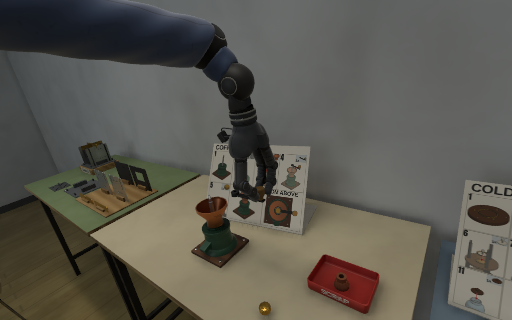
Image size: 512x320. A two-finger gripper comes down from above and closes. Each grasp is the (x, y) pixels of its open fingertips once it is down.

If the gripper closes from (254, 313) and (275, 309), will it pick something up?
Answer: Yes

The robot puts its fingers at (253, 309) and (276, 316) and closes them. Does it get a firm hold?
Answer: Yes

